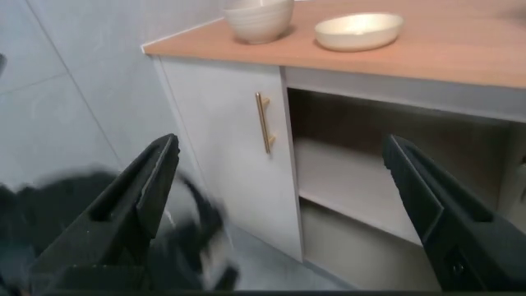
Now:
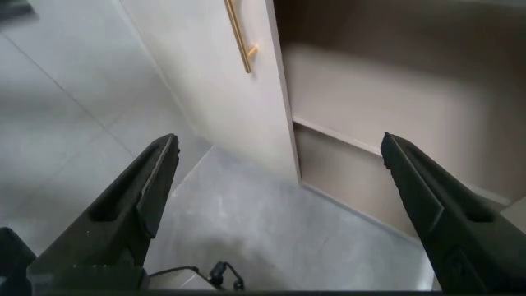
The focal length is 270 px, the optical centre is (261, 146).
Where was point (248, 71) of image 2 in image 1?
[267, 152]
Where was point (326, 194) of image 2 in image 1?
[327, 269]
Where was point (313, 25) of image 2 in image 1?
[315, 124]
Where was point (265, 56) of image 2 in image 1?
[281, 142]
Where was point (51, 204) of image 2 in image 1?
hidden
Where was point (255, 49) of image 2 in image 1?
[273, 137]
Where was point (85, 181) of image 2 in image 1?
hidden
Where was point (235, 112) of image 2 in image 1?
[250, 187]
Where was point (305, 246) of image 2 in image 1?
out of view
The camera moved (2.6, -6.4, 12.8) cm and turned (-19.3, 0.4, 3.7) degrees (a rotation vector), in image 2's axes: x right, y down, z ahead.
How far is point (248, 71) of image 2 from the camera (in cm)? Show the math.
Same point in image 1: (267, 152)
Lens distortion: small
Corrected for the turn = (267, 152) rotated by (19.3, -0.4, -3.7) degrees = (263, 58)
Shift in x = 263 - 248 = 15 px
Pixels from centre = 263 - 261 = 2 px
Depth = (focal length * move right - pixels from centre * move ahead) / shift = (270 * 2.6 - 2 * 12.8) / 15 = (702 - 25.6) / 15 = 676.4 / 15 = 45.1 cm
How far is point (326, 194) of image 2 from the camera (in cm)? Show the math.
Same point in image 1: (327, 269)
Lens distortion: small
Corrected for the turn = (327, 269) rotated by (19.3, -0.4, -3.7) degrees = (324, 167)
Shift in y = 167 - 194 = -27 px
Pixels from centre = 167 - 146 = 21 px
Depth = (focal length * move down - pixels from centre * move ahead) / shift = (270 * (-6.4) - 21 * 12.8) / (-27) = (-1728 - 268.8) / (-27) = -1996.8 / (-27) = 74.0 cm
